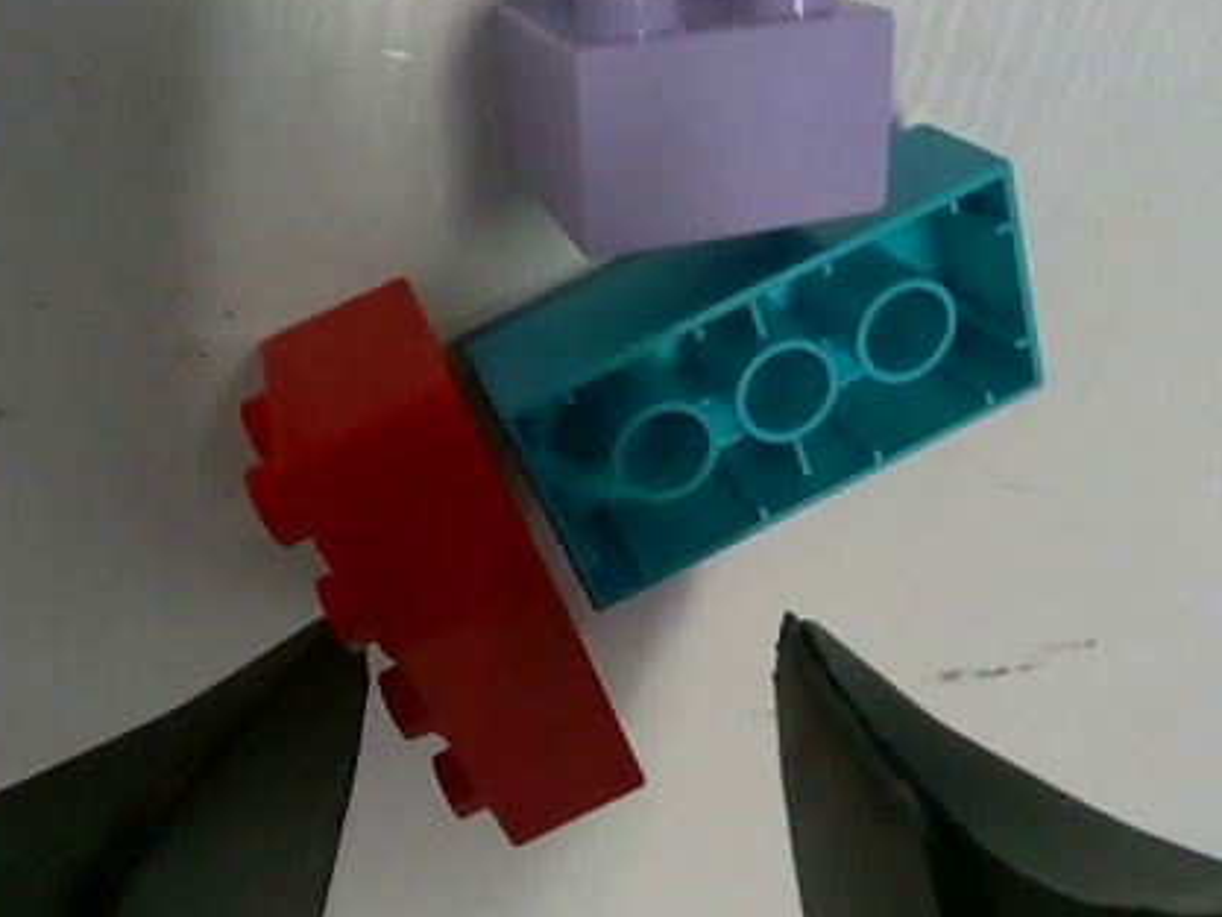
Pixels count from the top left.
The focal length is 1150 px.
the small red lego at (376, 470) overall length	69 mm.
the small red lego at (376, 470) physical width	23 mm.
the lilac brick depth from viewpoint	103 mm.
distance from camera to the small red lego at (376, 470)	114 mm.
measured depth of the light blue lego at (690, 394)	133 mm.
